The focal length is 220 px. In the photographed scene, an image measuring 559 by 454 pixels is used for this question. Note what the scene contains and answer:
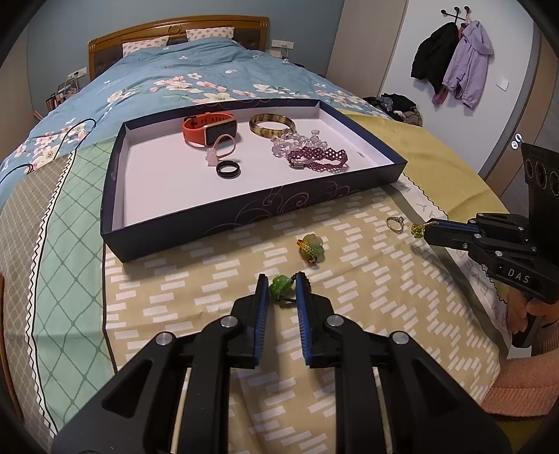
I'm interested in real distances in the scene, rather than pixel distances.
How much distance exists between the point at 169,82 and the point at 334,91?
28.01 inches

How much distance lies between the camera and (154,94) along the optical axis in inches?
16.79

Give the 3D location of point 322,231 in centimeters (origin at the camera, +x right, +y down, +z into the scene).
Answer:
(3.2, 0.5, 16.8)

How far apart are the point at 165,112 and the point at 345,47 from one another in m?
2.555

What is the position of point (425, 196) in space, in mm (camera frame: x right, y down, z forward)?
(188, -38, 235)

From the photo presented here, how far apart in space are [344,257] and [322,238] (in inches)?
0.88

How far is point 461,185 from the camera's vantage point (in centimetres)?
29.2

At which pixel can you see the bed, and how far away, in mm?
(349, 279), 144 mm

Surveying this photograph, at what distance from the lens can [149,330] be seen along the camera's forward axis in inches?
3.80

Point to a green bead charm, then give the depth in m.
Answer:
(279, 285), 0.126 m

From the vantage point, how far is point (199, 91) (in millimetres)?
492

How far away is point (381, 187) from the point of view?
22.5 cm

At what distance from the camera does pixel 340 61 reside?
6.199 ft

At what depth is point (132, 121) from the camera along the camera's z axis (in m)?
0.196

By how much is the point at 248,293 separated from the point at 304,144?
0.596ft

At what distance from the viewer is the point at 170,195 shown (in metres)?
0.166

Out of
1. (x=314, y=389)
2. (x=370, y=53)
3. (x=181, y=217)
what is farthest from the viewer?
(x=370, y=53)

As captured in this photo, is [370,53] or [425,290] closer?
[425,290]

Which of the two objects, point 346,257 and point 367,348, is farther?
point 346,257
